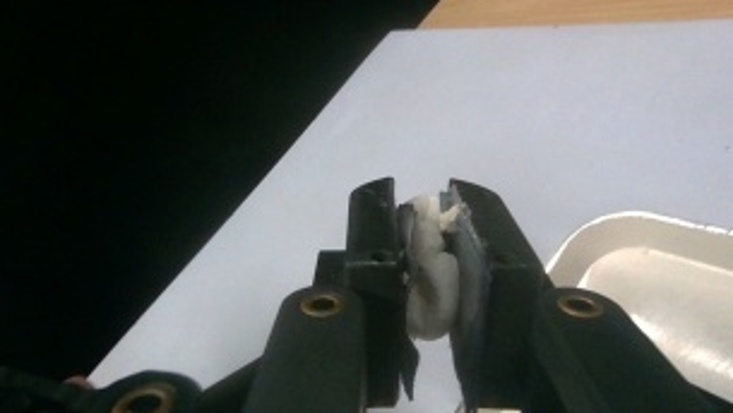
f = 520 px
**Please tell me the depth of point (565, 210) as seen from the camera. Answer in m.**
Approximately 0.276 meters

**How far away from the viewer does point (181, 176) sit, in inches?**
Approximately 33.8 inches

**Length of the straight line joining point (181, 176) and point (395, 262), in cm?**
Approximately 83.8 centimeters

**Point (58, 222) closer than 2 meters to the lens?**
Yes

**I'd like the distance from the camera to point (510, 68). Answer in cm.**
Approximately 38.0 centimeters

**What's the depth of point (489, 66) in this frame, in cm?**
Approximately 39.8 centimeters

